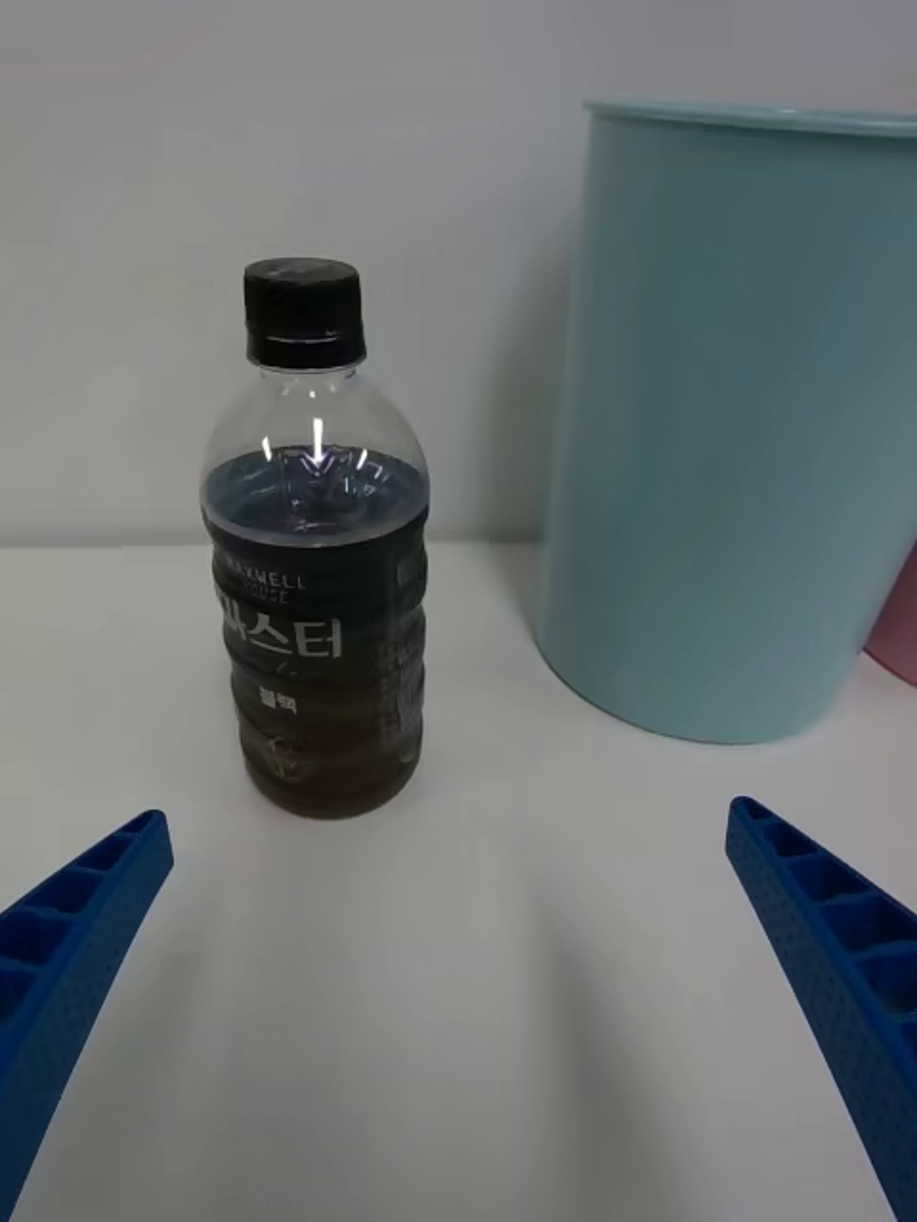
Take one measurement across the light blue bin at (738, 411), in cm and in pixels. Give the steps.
Actual size ≈ 22.6 cm
Edge pixels: (709, 743), (773, 111)
Size in pixels = √((773 − 709)² + (743 − 111)²) = 635 px
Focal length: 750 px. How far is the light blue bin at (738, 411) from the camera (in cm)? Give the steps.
Distance from the camera = focal length × actual size ÷ size in pixels = 750 × 22.6 ÷ 635 = 26.7 cm
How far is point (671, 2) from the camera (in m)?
0.311
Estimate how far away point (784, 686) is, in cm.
30.3
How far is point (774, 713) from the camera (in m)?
0.312
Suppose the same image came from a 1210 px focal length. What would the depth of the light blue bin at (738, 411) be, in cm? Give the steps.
Distance from the camera = focal length × actual size ÷ size in pixels = 1210 × 22.6 ÷ 635 = 43.1 cm
